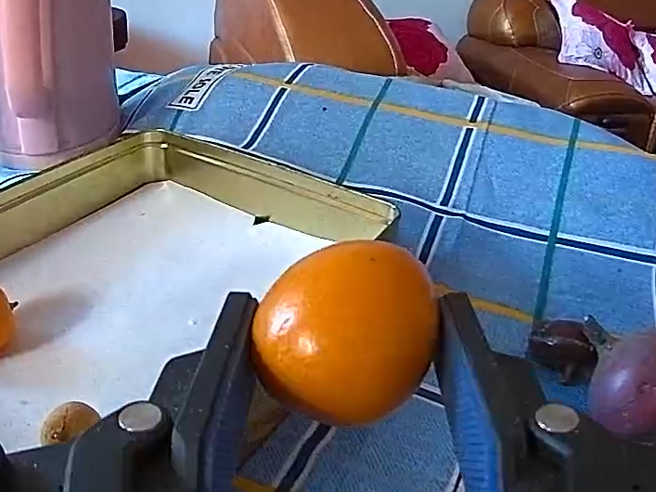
Which would a vertical shutter slit moving right-to-left across the frame expose last, the purple fruit @ [642, 387] or the small round orange citrus fruit @ [348, 324]? The small round orange citrus fruit.
For the purple fruit @ [642, 387] to be kept by the crop, which half of the frame should be trimmed off, right or left? Left.
